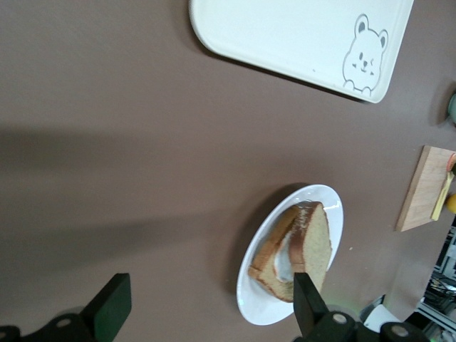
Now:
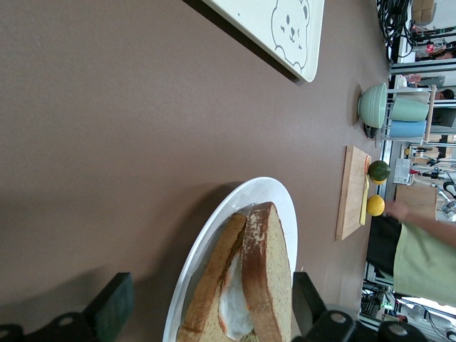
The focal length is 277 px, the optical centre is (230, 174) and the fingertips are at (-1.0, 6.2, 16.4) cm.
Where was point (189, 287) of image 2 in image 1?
[258, 245]
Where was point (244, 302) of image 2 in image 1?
[289, 261]
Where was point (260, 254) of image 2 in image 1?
[301, 236]
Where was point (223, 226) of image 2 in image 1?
[284, 212]
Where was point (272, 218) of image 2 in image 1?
[317, 213]
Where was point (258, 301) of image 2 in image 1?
[295, 261]
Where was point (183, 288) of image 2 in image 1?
[255, 245]
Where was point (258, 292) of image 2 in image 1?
[296, 257]
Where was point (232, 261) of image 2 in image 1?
[286, 235]
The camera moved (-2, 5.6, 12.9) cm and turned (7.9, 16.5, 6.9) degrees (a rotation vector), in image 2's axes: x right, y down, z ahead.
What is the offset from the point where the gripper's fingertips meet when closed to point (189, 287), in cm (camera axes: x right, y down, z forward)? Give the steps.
In image 1: (258, 245)
Lens distortion: small
With the camera's turn undone = (258, 245) rotated by (-7.9, -16.5, -6.9) degrees = (188, 289)
Disparity in y = 289 - 287 = 2 px, too small to triangulate
Depth by eye ≈ 21.3 cm
Right of the camera = (x - centre x) · depth / focal length = (189 - 230) · 21.3 / 277 = -3.2 cm
Down from the camera = (y - centre y) · depth / focal length = (287 - 174) · 21.3 / 277 = 8.7 cm
Offset = (right, down, depth) - fingertips = (-3.2, 8.7, 21.3) - (-1.0, 6.2, 16.4) = (-2.2, 2.5, 4.9) cm
If I closed now, would that point be between the fingertips? no
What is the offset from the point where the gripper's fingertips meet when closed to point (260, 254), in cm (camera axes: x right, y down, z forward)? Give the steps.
In image 1: (301, 236)
Lens distortion: small
With the camera's turn undone = (301, 236) rotated by (-7.9, -16.5, -6.9) degrees = (230, 270)
Disparity in x = 230 - 260 = -30 px
Pixels from centre = 230 - 230 = 0 px
Depth = (focal length · move right - pixels from centre · move ahead) / disparity = (277 · (-2) - 0 · 12.9) / (-30) = (-554 - 0) / (-30) = -554 / (-30) = 18.5 cm
Right of the camera = (x - centre x) · depth / focal length = (260 - 230) · 18.5 / 277 = 2.0 cm
Down from the camera = (y - centre y) · depth / focal length = (254 - 174) · 18.5 / 277 = 5.3 cm
Offset = (right, down, depth) - fingertips = (2.0, 5.3, 18.5) - (-1.0, 6.2, 16.4) = (3.0, -0.9, 2.1) cm
If I closed now, would that point be between the fingertips? no
